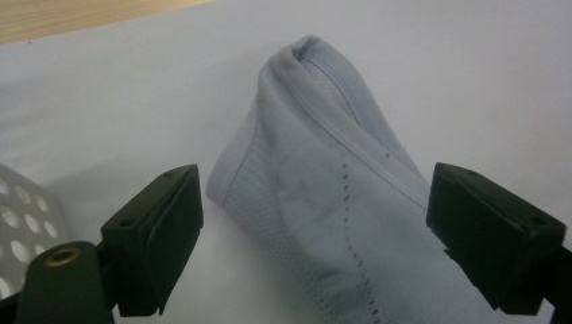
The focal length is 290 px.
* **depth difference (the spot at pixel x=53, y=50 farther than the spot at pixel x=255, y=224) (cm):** 5.4
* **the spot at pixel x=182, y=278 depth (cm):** 16.9
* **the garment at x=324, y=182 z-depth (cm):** 14.0
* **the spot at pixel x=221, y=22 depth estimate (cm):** 23.7
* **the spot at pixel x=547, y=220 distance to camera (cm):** 6.4
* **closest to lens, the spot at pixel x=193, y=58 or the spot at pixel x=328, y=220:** spot at pixel x=328, y=220
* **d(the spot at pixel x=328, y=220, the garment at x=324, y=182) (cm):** 1.8
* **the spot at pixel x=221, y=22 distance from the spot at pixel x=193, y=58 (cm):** 4.3
